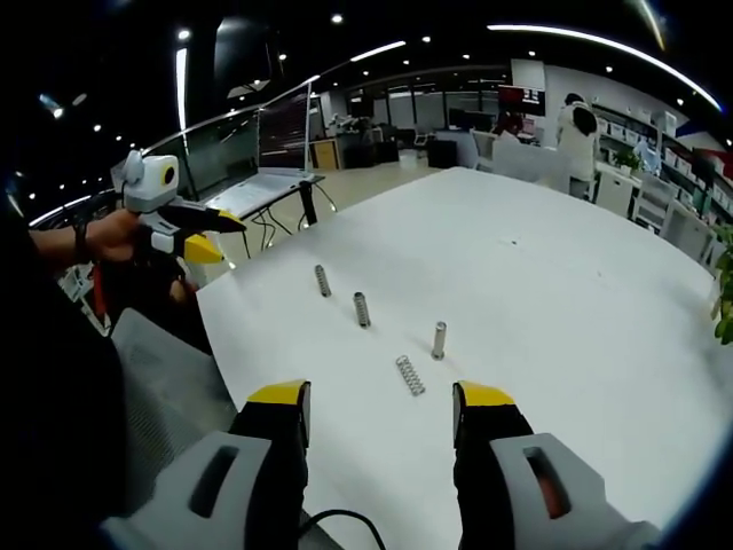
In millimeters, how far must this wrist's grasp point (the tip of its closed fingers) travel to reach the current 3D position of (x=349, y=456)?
144

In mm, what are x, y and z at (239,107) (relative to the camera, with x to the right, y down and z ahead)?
(-3211, -4084, 3960)

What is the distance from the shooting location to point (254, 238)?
2.579 m

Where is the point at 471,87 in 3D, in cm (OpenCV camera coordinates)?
(211.4, -426.8, 380.7)

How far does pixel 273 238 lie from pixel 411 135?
4.067 m

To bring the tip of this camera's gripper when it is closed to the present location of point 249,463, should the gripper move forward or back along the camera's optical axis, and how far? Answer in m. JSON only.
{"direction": "back", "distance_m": 0.079}

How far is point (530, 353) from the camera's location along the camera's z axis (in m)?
0.264

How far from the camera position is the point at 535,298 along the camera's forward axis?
338 mm

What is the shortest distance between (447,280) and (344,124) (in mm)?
5389

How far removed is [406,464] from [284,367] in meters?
0.201

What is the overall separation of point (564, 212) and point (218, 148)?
6.300 metres

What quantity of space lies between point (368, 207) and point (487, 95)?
5.433 meters

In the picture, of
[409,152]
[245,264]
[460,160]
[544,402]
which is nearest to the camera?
[544,402]

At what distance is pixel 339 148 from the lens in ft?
14.570

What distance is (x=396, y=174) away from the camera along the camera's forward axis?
390.2 centimetres

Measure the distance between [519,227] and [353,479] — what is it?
620 mm

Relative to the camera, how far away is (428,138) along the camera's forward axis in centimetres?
436.3

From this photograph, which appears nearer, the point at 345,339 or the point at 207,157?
the point at 345,339

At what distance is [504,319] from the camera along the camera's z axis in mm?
318

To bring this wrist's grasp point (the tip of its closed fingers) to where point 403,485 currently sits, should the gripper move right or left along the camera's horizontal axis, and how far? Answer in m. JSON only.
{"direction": "right", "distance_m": 0.023}

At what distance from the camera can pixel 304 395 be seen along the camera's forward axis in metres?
0.092

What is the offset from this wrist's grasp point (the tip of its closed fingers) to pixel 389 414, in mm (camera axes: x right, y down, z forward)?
(11, 85, 111)

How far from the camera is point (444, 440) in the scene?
20.2 centimetres

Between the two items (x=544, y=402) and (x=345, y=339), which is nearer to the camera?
(x=544, y=402)

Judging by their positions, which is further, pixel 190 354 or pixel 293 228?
pixel 293 228

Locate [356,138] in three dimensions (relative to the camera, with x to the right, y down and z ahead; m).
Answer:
(-0.406, -3.009, 4.509)

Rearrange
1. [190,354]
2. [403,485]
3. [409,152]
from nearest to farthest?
[403,485]
[190,354]
[409,152]
